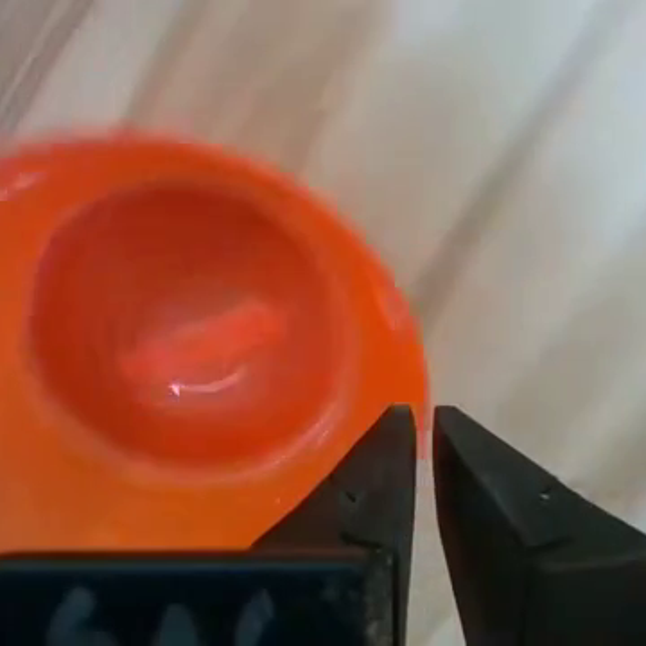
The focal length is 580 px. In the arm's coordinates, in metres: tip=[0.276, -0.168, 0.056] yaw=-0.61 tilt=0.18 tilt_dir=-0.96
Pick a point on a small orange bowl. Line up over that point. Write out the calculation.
Small orange bowl: at (135, 341)
Spot straight below the gripper: (368, 304)
Gap right in the picture: about -0.066 m
Gap up in the picture: about -0.006 m
Picture right, in the arm's axes = (cos(yaw), sin(yaw)) = (cos(-0.61), sin(-0.61)) = (0.820, -0.573)
Picture up, in the arm's axes = (-sin(yaw), cos(yaw)) = (0.573, 0.820)
Move = gap right * picture right + gap up * picture up = -0.066 * (0.820, -0.573) + (-0.006) * (0.573, 0.820) = (-0.058, 0.033) m
New position = tip + move = (0.276, -0.168) + (-0.058, 0.033) = (0.218, -0.135) m
Length of the move = sqrt((-0.058)^2 + 0.033^2) = 0.067 m
Lined up before moving (within 0.02 m)? 0.067 >= 0.02, so no
